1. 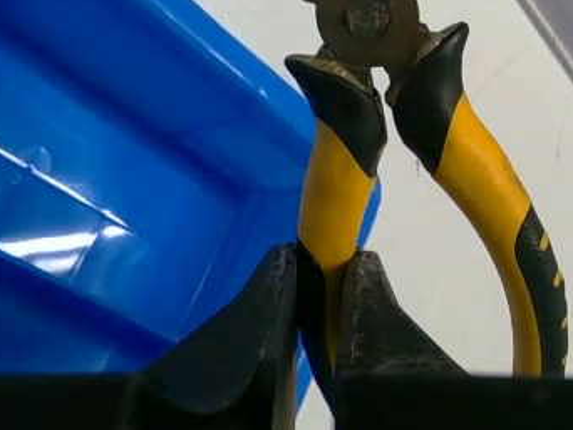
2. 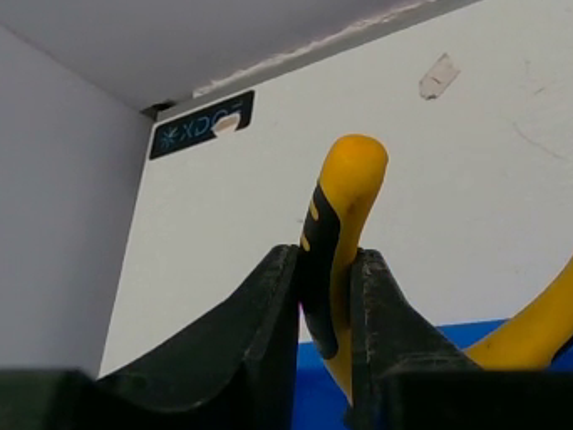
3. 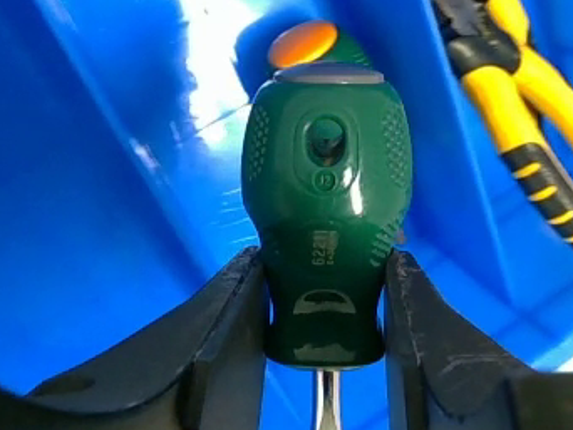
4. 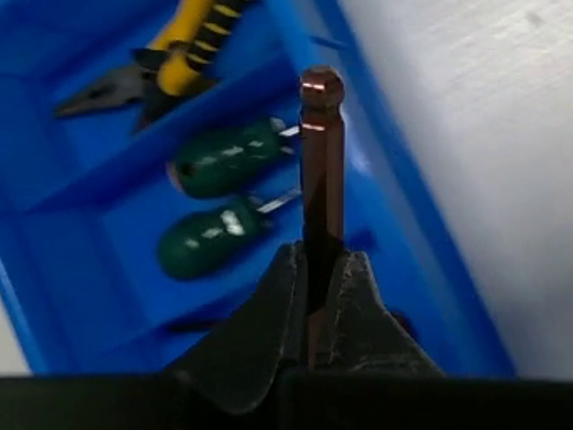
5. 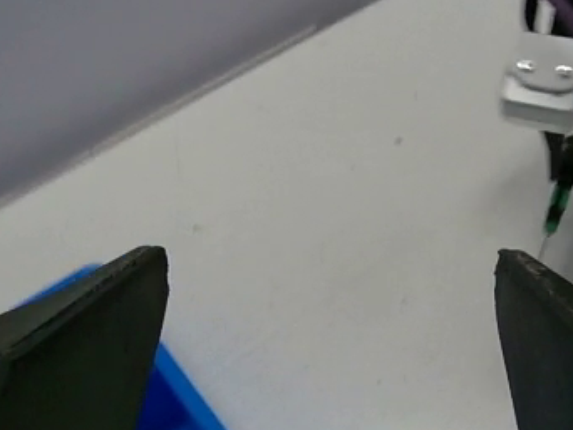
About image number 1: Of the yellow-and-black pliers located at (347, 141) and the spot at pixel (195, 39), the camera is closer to the yellow-and-black pliers located at (347, 141).
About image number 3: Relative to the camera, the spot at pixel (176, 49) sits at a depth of 20.5 cm.
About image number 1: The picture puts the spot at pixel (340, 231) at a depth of 12.7 cm.
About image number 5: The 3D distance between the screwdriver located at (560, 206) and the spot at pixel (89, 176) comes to 44.7 cm.
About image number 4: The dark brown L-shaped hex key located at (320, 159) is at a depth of 12.6 cm.
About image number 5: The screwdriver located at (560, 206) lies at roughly 45.8 cm from the camera.
